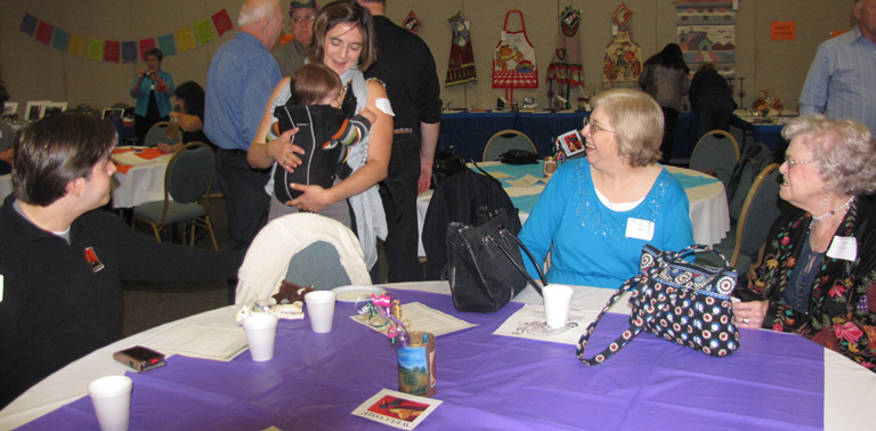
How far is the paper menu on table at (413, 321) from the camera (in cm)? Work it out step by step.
Endpoints: (350, 319), (477, 324)
True size ≈ 32.3 cm
Size in the image = √((477 − 350)² + (324 − 319)²) = 127 px
Focal length ≈ 650 px
Distance = focal length × true size ÷ size in the image = 650 × 32.3 ÷ 127 = 165.3 cm
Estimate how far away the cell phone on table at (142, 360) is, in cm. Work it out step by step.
Endpoints: (119, 350), (161, 366)
True size ≈ 9.8 cm
Size in the image = √((161 − 119)² + (366 − 350)²) = 45 px
Distance = focal length × true size ÷ size in the image = 650 × 9.8 ÷ 45 = 141.6 cm
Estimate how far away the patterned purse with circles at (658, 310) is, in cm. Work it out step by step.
Endpoints: (576, 344), (739, 343)
True size ≈ 37.0 cm
Size in the image = √((739 − 576)² + (344 − 343)²) = 163 px
Distance = focal length × true size ÷ size in the image = 650 × 37.0 ÷ 163 = 147.5 cm
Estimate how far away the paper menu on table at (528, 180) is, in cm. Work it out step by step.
Endpoints: (508, 183), (545, 179)
True size ≈ 22.2 cm
Size in the image = √((545 − 508)² + (183 − 179)²) = 37 px
Distance = focal length × true size ÷ size in the image = 650 × 22.2 ÷ 37 = 390.0 cm
